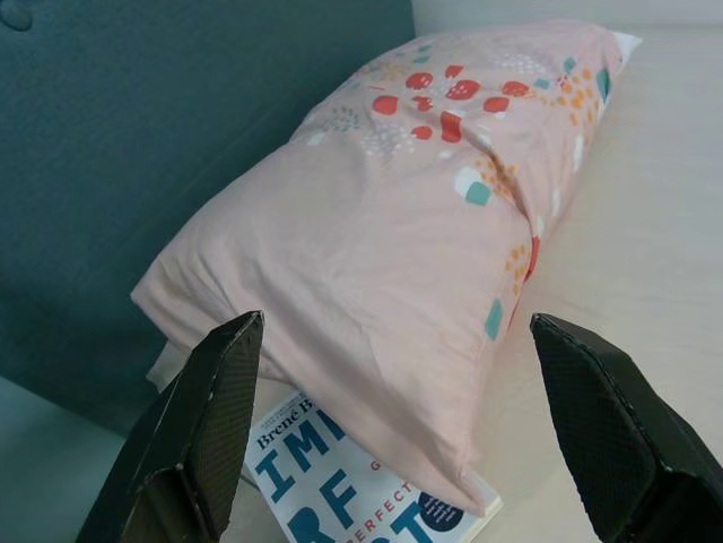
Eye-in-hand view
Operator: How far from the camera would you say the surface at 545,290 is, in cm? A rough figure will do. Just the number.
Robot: 45
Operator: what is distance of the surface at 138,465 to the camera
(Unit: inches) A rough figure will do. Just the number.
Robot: 3
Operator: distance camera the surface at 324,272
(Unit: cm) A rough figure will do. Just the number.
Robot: 37
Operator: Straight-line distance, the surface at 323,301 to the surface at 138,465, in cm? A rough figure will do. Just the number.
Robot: 30
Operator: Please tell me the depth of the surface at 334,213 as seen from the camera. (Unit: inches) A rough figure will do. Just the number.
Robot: 16
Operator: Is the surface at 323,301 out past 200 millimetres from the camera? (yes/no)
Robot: Yes.
